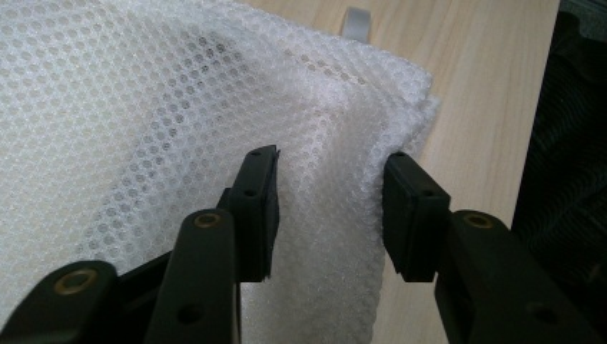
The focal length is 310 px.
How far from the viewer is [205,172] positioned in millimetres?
107

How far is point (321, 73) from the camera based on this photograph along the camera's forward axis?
10.6cm

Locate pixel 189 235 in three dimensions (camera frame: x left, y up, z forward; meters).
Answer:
(0.024, -0.014, 0.066)

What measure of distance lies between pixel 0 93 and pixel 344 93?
0.376ft

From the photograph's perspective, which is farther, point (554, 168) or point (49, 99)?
point (554, 168)

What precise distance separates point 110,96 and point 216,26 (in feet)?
0.171

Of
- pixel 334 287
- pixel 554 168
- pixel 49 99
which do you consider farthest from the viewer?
pixel 554 168

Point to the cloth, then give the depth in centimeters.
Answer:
(178,92), 11.5 centimeters

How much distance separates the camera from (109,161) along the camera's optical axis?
113 millimetres

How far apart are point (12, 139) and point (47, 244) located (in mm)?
37

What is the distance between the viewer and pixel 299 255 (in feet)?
0.327

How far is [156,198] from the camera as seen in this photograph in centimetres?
10.4

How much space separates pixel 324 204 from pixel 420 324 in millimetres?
65

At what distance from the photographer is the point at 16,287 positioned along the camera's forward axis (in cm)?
9.7

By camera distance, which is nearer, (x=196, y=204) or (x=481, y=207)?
(x=196, y=204)

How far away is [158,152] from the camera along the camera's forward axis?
4.19 inches

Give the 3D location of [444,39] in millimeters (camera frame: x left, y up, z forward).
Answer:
(-66, 62, 144)

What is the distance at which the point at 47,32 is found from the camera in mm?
120
